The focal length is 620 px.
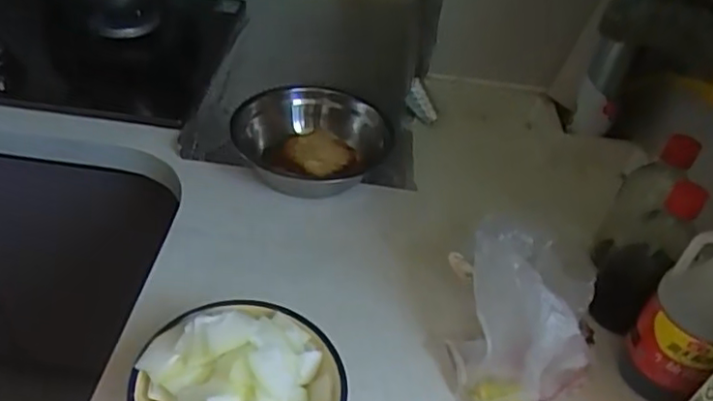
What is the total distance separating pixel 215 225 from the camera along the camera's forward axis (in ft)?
2.489

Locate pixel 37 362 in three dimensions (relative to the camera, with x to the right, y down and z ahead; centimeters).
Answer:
(-73.1, 37.1, 136.3)

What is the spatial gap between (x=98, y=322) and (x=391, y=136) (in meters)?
0.801

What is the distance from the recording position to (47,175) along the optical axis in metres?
0.942

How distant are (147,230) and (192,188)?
24.1cm

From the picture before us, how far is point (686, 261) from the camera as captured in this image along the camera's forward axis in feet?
1.867

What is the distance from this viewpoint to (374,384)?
0.617m

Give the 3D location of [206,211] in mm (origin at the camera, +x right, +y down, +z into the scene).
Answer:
(-192, 14, 782)

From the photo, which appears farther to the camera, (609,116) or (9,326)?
(9,326)

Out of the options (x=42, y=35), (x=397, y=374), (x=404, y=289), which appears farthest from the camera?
(x=42, y=35)

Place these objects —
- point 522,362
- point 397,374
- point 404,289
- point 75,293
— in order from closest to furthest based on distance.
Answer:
point 522,362 → point 397,374 → point 404,289 → point 75,293

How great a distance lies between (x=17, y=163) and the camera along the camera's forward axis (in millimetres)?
936

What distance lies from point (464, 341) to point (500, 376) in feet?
0.182

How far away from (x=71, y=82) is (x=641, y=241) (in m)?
0.953

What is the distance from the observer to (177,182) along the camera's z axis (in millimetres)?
832

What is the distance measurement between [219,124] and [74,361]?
0.757 metres

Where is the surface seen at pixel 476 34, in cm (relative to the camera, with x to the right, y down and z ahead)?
(20.1, -28.0, 107.8)

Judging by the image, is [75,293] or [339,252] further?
[75,293]

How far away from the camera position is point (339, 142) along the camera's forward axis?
0.890 meters

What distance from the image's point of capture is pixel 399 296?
702mm

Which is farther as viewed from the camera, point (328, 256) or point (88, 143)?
point (88, 143)

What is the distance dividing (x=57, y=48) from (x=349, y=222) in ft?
2.107

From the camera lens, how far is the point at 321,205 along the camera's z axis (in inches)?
31.75
